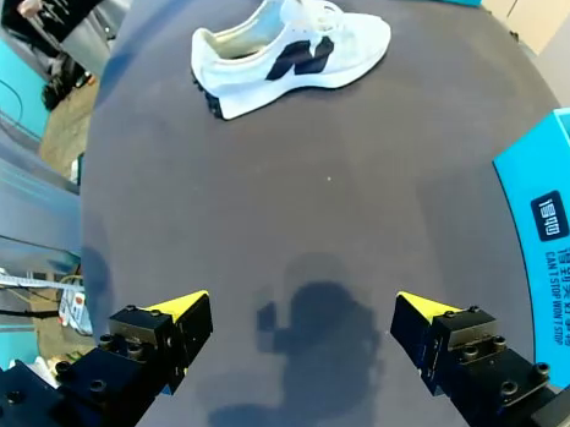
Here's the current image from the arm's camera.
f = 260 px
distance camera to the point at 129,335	6.7 centimetres
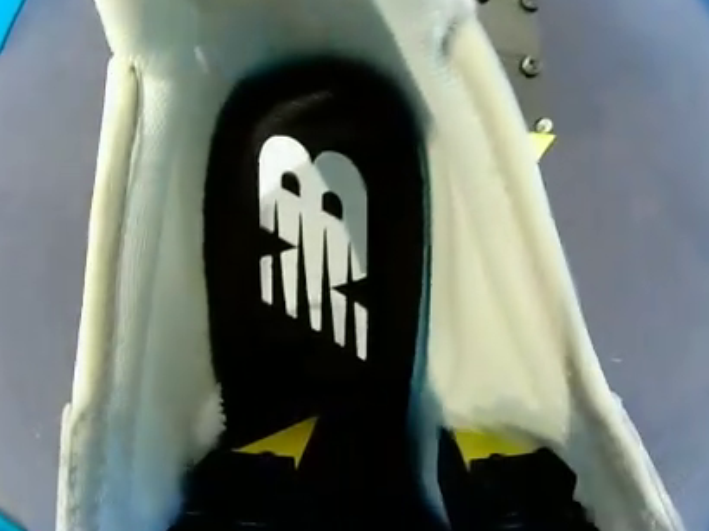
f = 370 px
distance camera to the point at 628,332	12.6 centimetres
